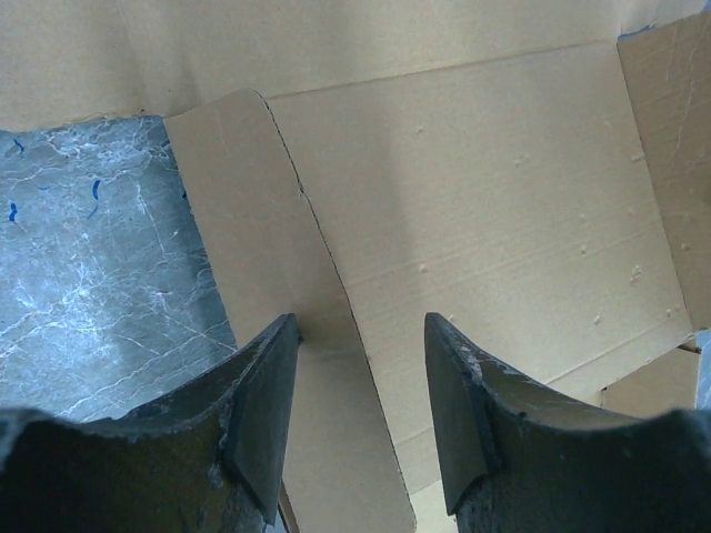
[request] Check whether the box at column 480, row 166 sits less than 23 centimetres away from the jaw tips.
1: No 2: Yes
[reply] 2: Yes
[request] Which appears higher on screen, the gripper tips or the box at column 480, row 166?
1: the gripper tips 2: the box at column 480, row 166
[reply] 2: the box at column 480, row 166
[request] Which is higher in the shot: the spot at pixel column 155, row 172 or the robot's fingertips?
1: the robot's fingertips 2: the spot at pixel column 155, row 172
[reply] 2: the spot at pixel column 155, row 172
